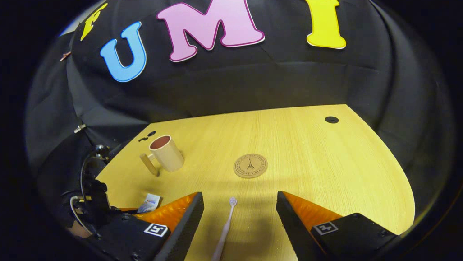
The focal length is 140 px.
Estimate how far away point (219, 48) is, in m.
0.441
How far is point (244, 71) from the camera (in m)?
0.493
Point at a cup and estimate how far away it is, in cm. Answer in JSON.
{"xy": [166, 153], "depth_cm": 35.7}
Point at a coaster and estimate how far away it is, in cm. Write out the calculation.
Location: (250, 165)
Edges: (234, 165), (267, 165)
Size in pixels = 267 − 234 = 33 px
Physical size ≈ 8.2 cm
Depth = focal length × physical size ÷ size in pixels = 140 × 8.2 ÷ 33 = 34.8 cm
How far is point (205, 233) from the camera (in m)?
0.208
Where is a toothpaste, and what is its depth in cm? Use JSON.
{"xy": [149, 201], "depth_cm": 28.8}
